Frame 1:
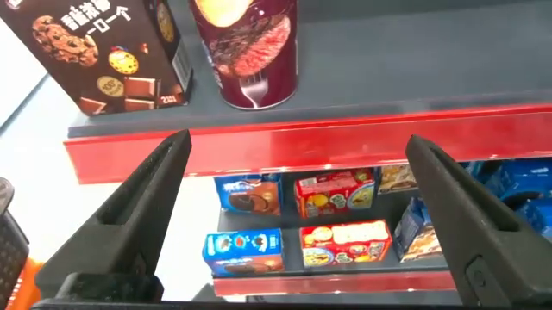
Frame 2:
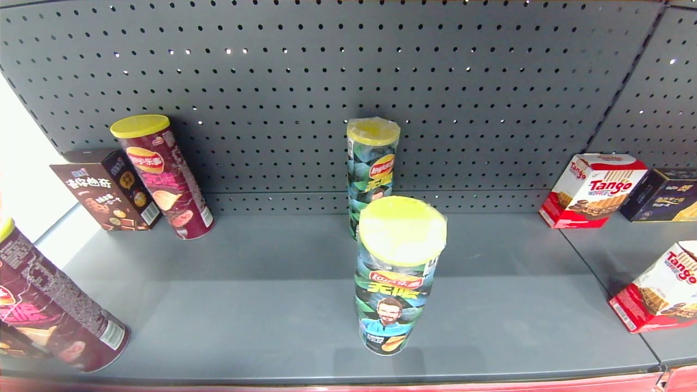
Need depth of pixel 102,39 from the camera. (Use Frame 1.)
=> Pixel 102,39 sits about 181 mm away.
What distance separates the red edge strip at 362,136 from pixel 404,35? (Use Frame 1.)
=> Roughly 124 mm in a straight line.
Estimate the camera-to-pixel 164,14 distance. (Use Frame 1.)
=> 193 mm, roughly.
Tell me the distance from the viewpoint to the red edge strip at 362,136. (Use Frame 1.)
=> Estimated at 207 mm.
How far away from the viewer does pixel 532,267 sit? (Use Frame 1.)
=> Somewhere near 67 mm.
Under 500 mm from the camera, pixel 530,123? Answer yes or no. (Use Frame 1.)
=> Yes
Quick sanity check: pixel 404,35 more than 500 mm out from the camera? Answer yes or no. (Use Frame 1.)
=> No
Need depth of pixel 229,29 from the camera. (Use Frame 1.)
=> That's 172 mm.
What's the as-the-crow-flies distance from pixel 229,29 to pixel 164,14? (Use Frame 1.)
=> Close to 58 mm.
